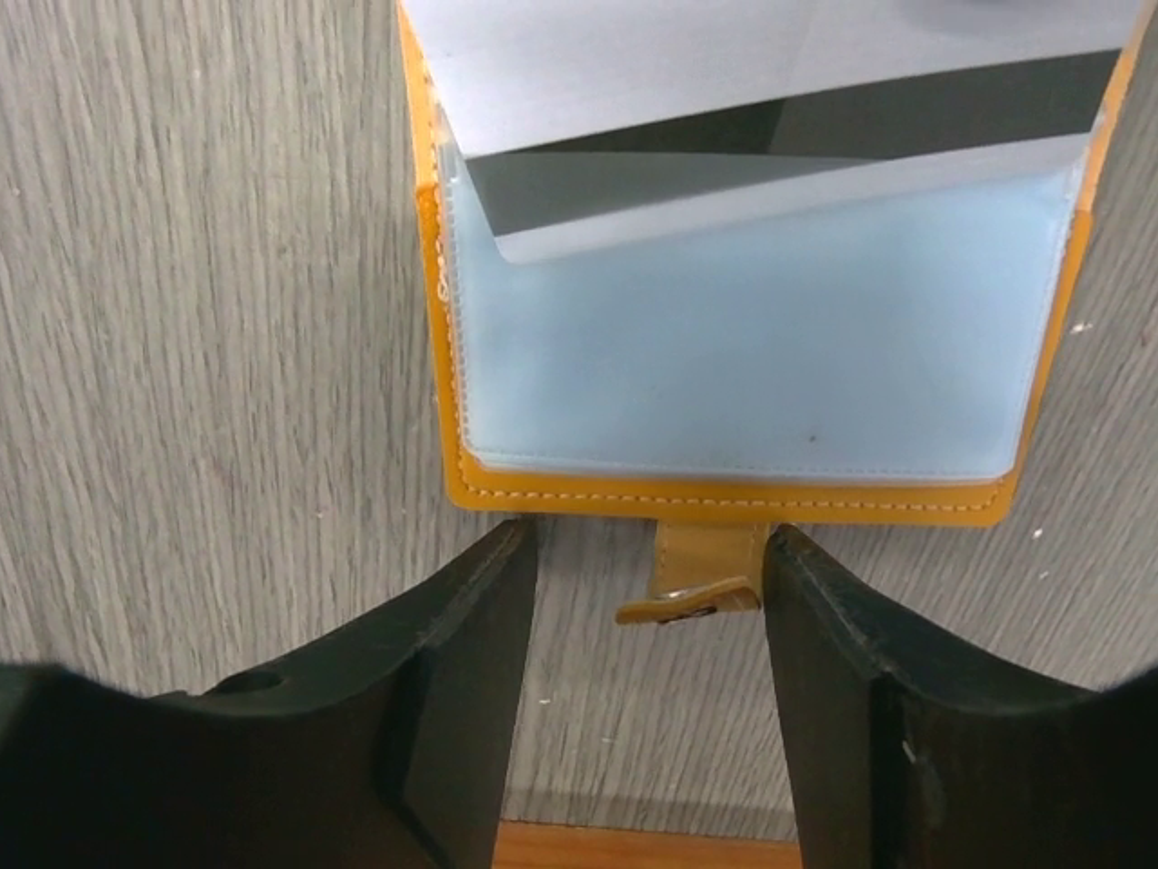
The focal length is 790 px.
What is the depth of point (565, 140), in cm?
10.6
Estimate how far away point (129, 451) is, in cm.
13.7
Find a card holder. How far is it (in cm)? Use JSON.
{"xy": [762, 370], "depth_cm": 12.7}
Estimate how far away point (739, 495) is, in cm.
14.0
